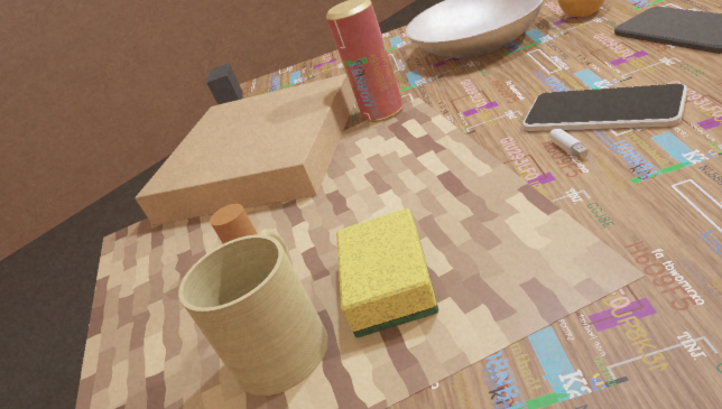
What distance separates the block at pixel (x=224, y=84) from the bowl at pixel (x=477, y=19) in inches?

15.2 in

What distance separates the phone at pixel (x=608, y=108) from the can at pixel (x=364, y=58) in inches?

10.5 in

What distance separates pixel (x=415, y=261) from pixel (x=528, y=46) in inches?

17.6 in

